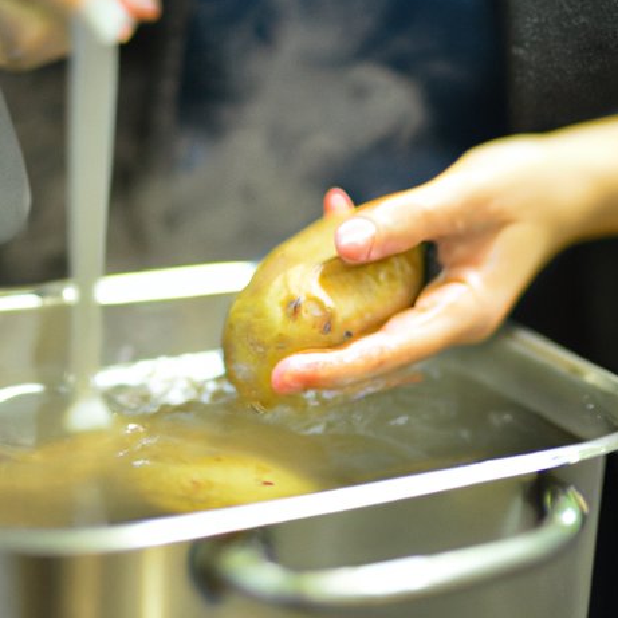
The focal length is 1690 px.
Identify whichever of the pot handle @ 405,570 and the potato in water @ 311,303 lies farther from the camera. Answer: The potato in water is the more distant one.
What would a ruler say the pot handle @ 405,570 is, lengthwise in cm? Answer: Probably 12.4 cm.
Work out how far the potato in water @ 311,303 is from the pot handle @ 405,570. [cm] Answer: Approximately 14.5 cm.
